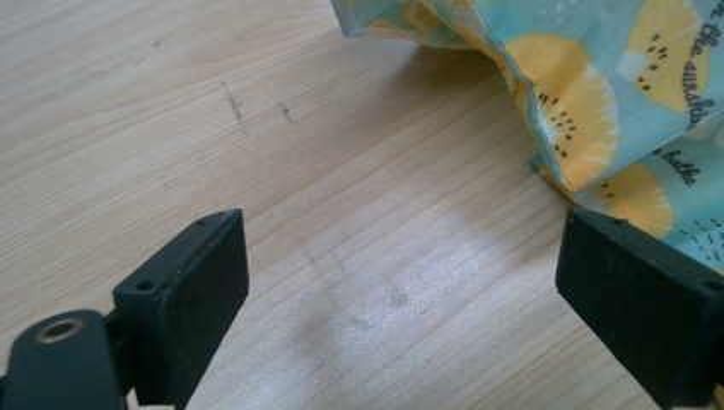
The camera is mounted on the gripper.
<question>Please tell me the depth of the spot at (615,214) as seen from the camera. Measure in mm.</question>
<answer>Estimated at 133 mm.</answer>
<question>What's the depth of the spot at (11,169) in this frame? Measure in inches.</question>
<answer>Roughly 7.2 in.</answer>
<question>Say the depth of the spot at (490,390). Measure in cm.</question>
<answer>11.4 cm or so.</answer>
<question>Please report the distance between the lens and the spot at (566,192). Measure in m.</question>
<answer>Depth: 0.132 m.</answer>
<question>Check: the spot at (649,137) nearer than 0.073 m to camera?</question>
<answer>No</answer>
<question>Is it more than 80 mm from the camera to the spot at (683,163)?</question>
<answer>Yes</answer>
